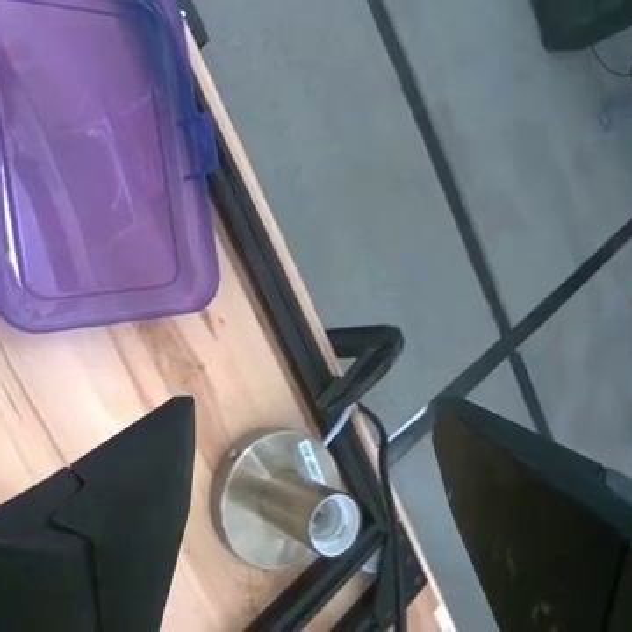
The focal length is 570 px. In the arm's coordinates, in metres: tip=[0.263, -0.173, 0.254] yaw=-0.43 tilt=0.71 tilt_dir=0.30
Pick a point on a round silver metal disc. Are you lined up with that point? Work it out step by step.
Round silver metal disc: pixel (278, 501)
Spot straight below the gripper: (32, 384)
Error right in the image ≈ 0.148 m
Error up in the image ≈ -0.076 m
Image right, in the arm's axes = (cos(yaw), sin(yaw)) = (cos(-0.43), sin(-0.43)) = (0.909, -0.417)
Image up, in the arm's axes = (-sin(yaw), cos(yaw)) = (0.417, 0.909)
Move = error right × image right + error up × image up = 0.148 × (0.909, -0.417) + (-0.076) × (0.417, 0.909) = (0.103, -0.131) m
Target = tip + move = (0.263, -0.173) + (0.103, -0.131) = (0.366, -0.304) m
Length of the move = √(0.103² + (-0.131)²) = 0.167 m
Lined up (within 0.02 m)? 0.167 ≥ 0.02, so no
